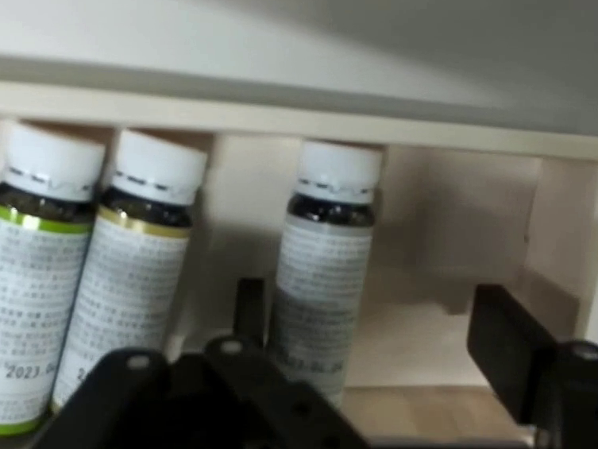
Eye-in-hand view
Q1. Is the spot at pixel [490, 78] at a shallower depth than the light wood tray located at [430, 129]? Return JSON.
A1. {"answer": false}

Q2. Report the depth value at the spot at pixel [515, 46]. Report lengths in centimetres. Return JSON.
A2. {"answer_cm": 17.7}

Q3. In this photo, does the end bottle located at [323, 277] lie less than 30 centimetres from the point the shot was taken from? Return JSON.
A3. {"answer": true}

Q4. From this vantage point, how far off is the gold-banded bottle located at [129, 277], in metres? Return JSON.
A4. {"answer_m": 0.146}

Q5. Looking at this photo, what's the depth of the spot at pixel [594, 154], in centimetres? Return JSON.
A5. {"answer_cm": 16.6}

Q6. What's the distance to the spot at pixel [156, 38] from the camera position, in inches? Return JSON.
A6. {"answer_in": 5.9}

